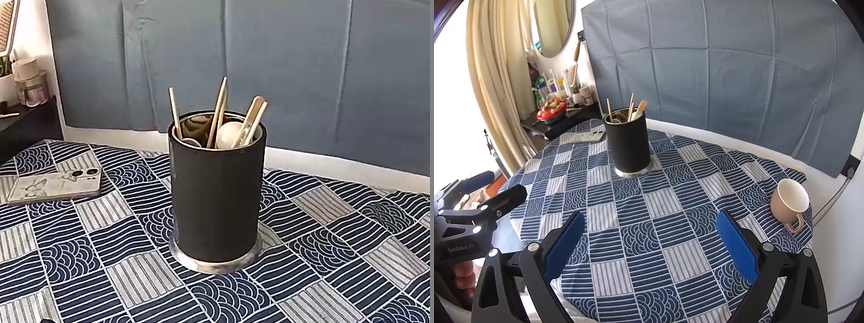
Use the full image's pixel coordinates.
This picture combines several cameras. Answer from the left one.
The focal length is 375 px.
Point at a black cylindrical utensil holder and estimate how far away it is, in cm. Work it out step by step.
Position in the image: (217, 194)
Endpoints: (172, 198), (260, 199)
Apparent span = sqrt((260 - 172)^2 + (199 - 198)^2) = 88 px
Actual span ≈ 9.8 cm
Distance = focal length * actual span / apparent span = 375 * 9.8 / 88 = 41.8 cm
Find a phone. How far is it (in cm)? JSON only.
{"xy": [57, 187], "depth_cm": 57.4}
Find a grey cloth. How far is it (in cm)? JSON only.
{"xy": [337, 35], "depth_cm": 52.3}
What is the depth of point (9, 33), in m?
0.562
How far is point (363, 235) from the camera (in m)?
0.503
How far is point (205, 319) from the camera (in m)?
0.395
